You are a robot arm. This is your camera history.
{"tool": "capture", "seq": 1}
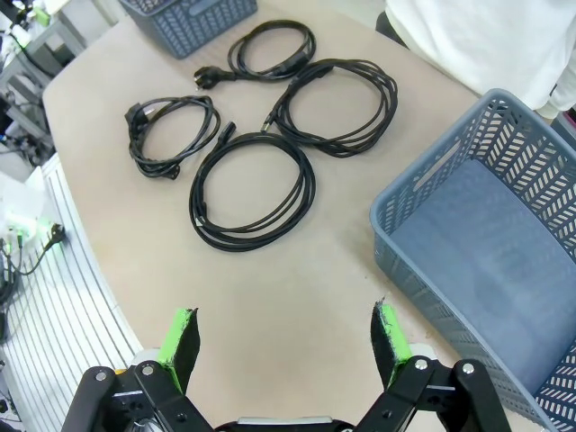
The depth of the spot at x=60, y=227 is 63 centimeters.
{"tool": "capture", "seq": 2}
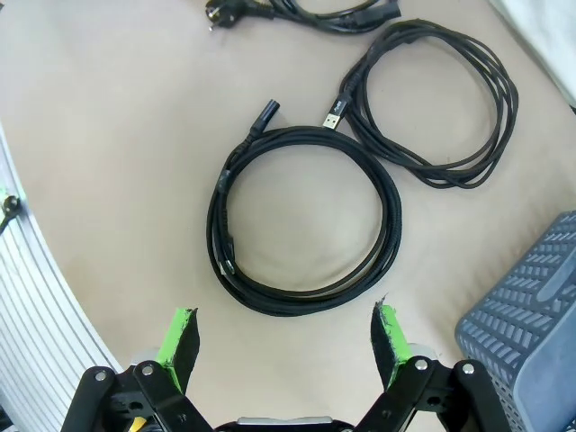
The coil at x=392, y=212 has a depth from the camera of 27 centimeters.
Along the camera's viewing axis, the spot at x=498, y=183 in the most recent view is 27 centimeters out.
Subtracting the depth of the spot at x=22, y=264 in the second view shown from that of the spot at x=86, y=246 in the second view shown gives -16 centimeters.
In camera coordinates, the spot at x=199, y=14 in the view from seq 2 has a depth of 29 centimeters.
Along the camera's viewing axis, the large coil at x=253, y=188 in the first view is 43 centimeters out.
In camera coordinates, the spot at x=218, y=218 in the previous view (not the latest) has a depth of 42 centimeters.
